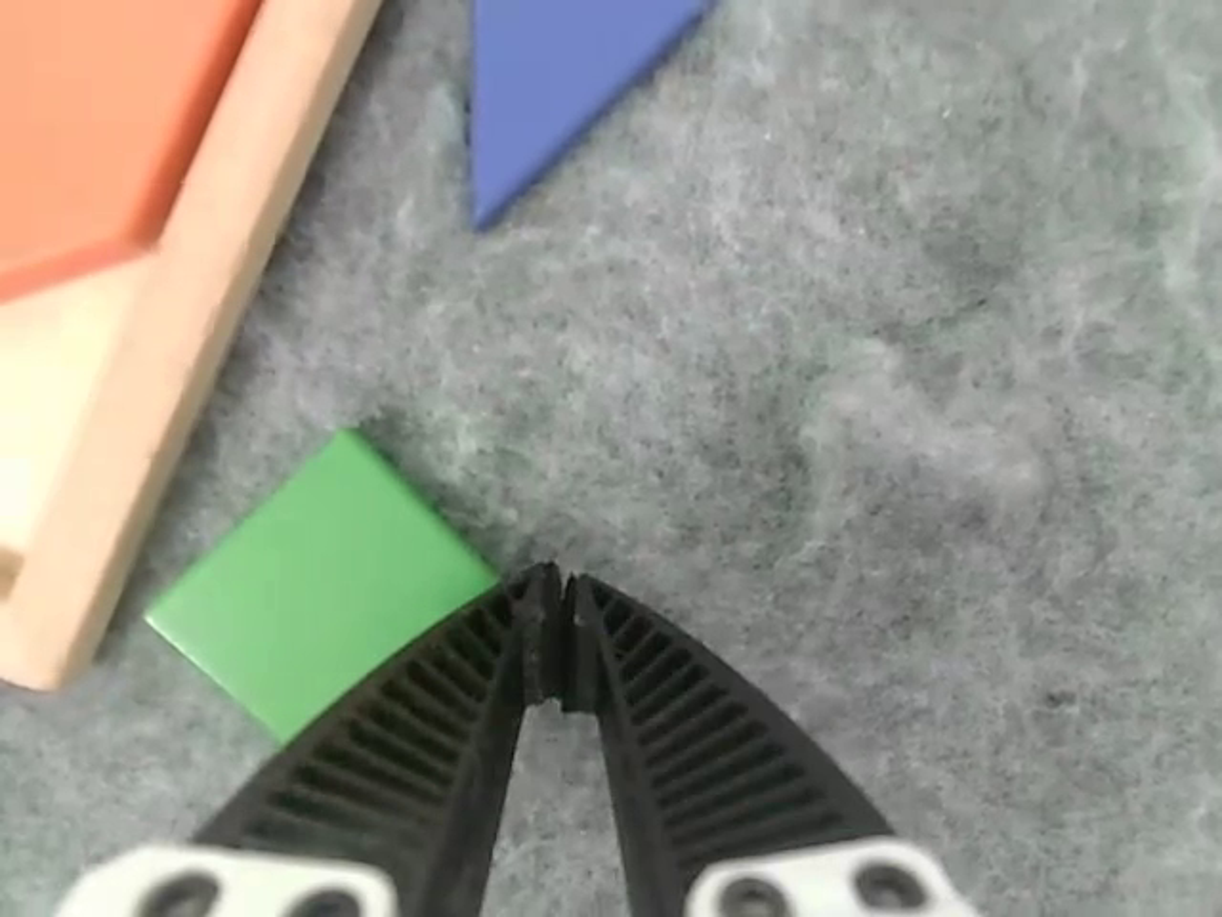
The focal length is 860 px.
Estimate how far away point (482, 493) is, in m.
0.125
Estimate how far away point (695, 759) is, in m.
0.090
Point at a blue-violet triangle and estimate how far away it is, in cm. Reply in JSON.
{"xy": [556, 65], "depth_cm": 11.5}
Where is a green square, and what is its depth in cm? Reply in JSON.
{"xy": [316, 602], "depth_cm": 11.2}
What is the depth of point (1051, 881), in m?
0.139
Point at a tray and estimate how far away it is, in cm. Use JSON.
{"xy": [182, 365], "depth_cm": 11.1}
